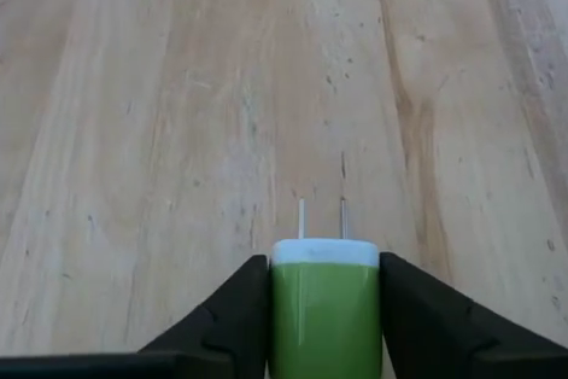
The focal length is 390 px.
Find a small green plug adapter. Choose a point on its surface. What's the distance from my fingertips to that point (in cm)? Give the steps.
Where the fingertips would meet: pixel (320, 268), depth ≈ 11.0 cm
Small green plug adapter: pixel (326, 314), depth ≈ 9.1 cm
Ahead = object depth − fingertip depth = 9.1 − 11.0 = -1.9 cm
Right of the fingertips ≈ 0.0 cm
Down from the fingertips ≈ 0.8 cm
Total distance = √(ahead² + right² + down²) = √((-1.9)² + 0.0² + 0.8²) = 2.1 cm
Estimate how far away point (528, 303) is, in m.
0.118
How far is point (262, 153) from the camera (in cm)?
14.3
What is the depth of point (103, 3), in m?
0.178
